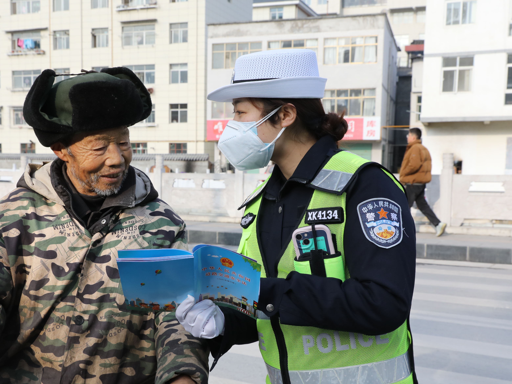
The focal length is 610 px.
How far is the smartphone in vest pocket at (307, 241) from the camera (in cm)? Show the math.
Edge pixels: (292, 242), (333, 238)
True size ≈ 10.8 cm
Size in the image = sqrt((333 - 292)^2 + (242 - 238)^2) = 41 px
Depth = focal length * true size / size in the image = 610 * 10.8 / 41 = 160.7 cm
